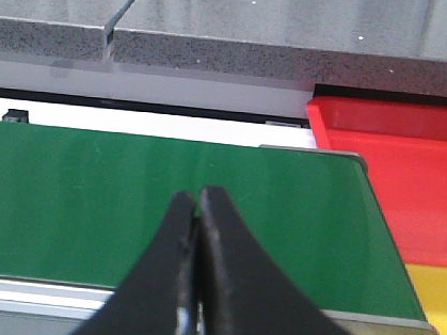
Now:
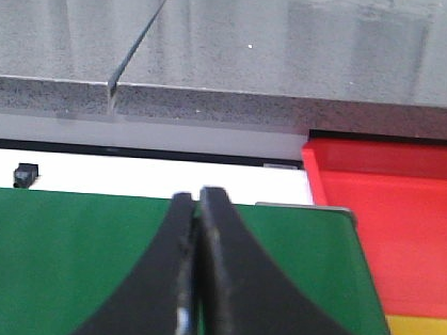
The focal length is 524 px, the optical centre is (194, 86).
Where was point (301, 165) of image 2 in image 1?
[305, 124]
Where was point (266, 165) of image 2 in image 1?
[268, 123]
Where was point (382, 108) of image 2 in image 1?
[392, 62]
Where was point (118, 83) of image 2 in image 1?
[115, 29]
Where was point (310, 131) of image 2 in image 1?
[316, 86]
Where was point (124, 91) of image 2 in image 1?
[121, 37]
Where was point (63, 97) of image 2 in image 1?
[56, 41]
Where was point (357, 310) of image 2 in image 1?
[370, 249]
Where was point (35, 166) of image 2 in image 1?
[25, 113]
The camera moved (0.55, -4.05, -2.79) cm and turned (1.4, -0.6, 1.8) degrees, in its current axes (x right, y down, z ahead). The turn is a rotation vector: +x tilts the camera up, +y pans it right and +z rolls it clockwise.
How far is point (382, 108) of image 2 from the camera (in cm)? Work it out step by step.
In image 1: (392, 62)
Lens distortion: small
Corrected for the turn = (392, 62) rotated by (-1.4, 0.6, -1.8) degrees = (397, 68)
Parallax in y = 68 - 108 = -40 px
Pixels from centre = 68 - 86 = -18 px
Depth = (focal length * move down - pixels from centre * move ahead) / parallax = (524 * (-4.05) - (-18) * (-2.79)) / (-40) = (-2122.2 - 50.22) / (-40) = -2172.42 / (-40) = 54.3 cm
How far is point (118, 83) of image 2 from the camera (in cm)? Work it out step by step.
In image 1: (115, 29)
Lens distortion: small
Corrected for the turn = (115, 29) rotated by (-1.4, 0.6, -1.8) degrees = (119, 44)
Parallax in y = 44 - 83 = -39 px
Pixels from centre = 44 - 86 = -42 px
Depth = (focal length * move down - pixels from centre * move ahead) / parallax = (524 * (-4.05) - (-42) * (-2.79)) / (-39) = (-2122.2 - 117.18) / (-39) = -2239.38 / (-39) = 57.4 cm
